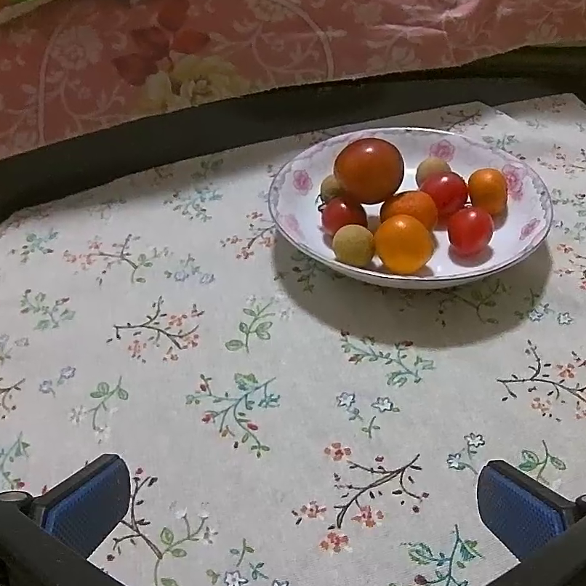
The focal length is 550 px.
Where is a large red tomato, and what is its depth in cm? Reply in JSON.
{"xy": [369, 170], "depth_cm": 30.8}
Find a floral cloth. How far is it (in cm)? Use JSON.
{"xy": [237, 372], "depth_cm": 27.8}
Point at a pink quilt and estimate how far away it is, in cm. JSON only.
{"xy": [237, 16], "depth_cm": 37.0}
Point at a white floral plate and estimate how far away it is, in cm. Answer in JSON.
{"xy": [528, 234], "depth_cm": 30.2}
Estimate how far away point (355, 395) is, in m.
0.262
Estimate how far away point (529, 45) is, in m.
0.422
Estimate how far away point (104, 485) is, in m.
0.116
